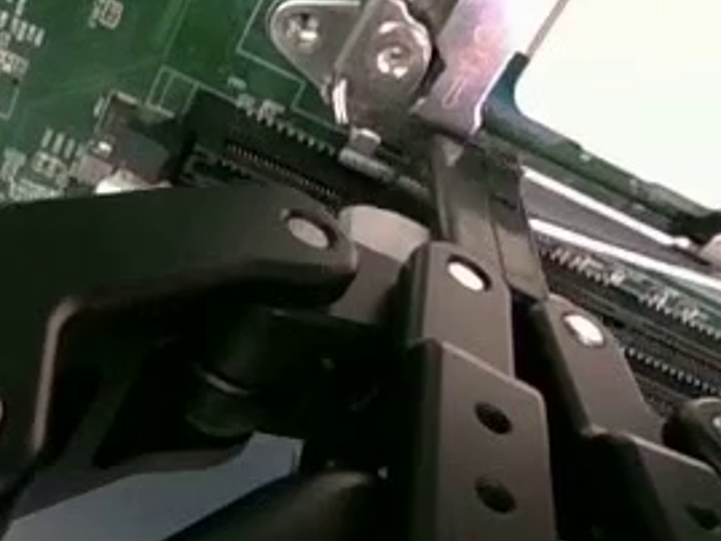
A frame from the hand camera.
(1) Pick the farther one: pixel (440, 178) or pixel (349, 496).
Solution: pixel (440, 178)
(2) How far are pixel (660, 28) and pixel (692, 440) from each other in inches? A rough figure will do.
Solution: 2 in
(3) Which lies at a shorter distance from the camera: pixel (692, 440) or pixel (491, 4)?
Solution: pixel (692, 440)
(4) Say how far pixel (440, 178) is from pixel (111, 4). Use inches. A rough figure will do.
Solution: 2 in
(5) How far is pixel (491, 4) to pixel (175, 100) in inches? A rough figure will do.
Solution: 2 in
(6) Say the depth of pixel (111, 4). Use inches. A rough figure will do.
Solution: 6 in
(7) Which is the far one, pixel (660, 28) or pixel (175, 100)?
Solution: pixel (175, 100)
